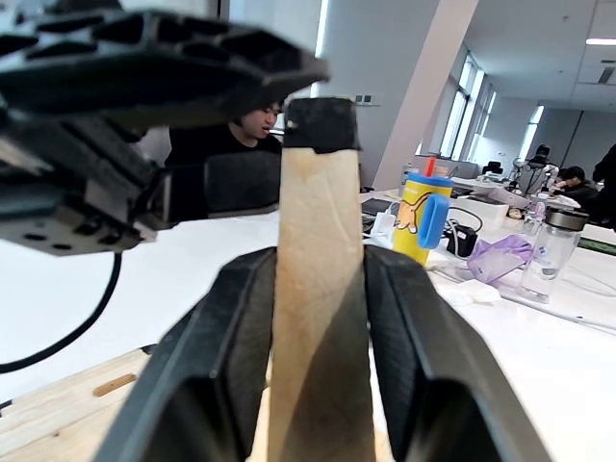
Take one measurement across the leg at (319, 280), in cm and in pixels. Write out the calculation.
Physical span ≈ 2.6 cm
Edges: (275, 280), (364, 280)
Span in pixels = 364 - 275 = 89 px
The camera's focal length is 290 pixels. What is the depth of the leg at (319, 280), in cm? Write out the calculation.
Distance from the camera = focal length · physical span / span in pixels = 290 · 2.6 / 89 = 8.5 cm
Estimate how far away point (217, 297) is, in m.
0.066
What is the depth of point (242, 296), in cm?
6.6
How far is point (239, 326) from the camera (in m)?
0.060
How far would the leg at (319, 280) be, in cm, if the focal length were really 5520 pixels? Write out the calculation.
Distance from the camera = focal length · physical span / span in pixels = 5520 · 2.6 / 89 = 161.3 cm
